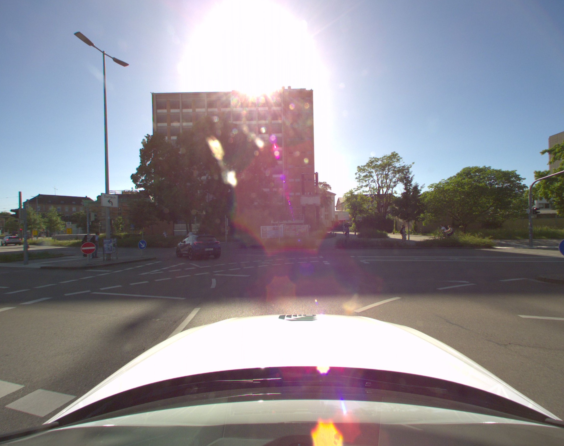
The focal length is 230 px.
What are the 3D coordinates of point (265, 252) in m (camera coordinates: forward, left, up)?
(18.22, 1.27, -2.32)

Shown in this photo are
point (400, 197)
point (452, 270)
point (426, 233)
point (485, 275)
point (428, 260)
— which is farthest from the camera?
point (426, 233)

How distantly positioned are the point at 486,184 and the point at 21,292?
31.4 metres

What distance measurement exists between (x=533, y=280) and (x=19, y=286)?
16.1 meters

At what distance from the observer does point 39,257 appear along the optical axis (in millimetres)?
17810

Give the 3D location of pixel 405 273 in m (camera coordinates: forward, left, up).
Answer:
(7.76, -4.31, -1.74)

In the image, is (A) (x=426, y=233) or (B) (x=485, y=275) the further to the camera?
(A) (x=426, y=233)

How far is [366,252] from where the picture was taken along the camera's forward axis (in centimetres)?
1664

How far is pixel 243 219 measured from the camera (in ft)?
114

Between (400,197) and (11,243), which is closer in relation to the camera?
(400,197)

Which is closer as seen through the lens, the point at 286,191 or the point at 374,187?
the point at 374,187

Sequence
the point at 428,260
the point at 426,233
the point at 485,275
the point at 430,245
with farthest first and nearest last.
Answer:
the point at 426,233
the point at 430,245
the point at 428,260
the point at 485,275

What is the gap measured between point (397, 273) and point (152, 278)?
8.76m

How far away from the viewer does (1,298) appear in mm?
6241

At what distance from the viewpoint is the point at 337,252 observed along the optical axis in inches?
688

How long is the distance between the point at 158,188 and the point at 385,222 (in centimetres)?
4352

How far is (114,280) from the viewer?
8.22 meters

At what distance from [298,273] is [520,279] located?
6.74 meters

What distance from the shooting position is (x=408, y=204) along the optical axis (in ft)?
64.0

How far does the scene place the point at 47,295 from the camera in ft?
20.8

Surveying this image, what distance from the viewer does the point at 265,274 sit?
843 centimetres

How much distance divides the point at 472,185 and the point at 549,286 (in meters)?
21.3

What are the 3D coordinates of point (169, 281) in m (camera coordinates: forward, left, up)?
(7.72, 3.66, -1.89)
